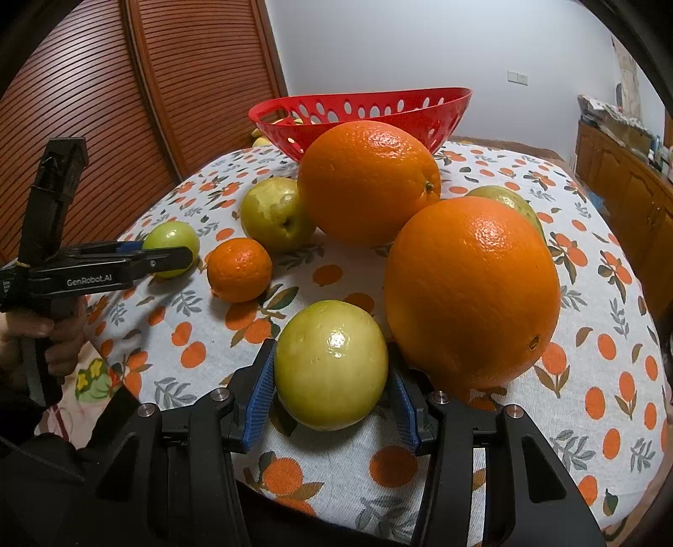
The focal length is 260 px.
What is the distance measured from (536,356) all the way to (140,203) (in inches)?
38.69

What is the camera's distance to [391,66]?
146.9cm

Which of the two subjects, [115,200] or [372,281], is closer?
[372,281]

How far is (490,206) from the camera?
79mm

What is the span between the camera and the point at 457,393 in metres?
0.109

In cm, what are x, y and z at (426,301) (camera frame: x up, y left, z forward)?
(-0.7, -3.2, 8.0)

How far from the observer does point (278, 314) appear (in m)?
0.165

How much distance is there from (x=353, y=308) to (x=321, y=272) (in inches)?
3.09

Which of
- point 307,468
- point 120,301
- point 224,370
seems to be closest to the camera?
point 307,468

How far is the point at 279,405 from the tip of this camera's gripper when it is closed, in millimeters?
41

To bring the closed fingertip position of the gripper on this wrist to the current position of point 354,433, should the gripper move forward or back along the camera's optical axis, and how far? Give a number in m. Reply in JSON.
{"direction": "back", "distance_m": 0.023}

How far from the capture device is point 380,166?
0.371 ft

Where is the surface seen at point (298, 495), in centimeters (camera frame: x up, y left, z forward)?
(-9.8, 1.4, 8.6)

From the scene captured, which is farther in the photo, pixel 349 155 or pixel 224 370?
pixel 224 370

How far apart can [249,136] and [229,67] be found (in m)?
0.368

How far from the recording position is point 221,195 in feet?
1.097

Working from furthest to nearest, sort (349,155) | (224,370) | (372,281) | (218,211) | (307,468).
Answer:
(218,211) → (372,281) → (224,370) → (349,155) → (307,468)

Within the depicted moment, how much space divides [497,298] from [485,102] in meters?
2.221

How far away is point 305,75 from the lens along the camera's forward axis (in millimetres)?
1746

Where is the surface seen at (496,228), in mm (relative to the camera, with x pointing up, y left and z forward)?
(17, -55, 71)

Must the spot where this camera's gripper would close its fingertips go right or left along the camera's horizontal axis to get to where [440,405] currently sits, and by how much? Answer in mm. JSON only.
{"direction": "right", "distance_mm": 35}

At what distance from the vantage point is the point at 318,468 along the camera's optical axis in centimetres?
9.6

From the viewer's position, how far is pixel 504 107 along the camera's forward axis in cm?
132.9

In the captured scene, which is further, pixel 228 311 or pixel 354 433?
pixel 228 311

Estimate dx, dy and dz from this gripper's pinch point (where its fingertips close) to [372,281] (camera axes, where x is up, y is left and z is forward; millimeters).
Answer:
(35, -28, 43)

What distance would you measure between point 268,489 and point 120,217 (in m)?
0.885

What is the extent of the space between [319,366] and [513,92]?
2303 millimetres
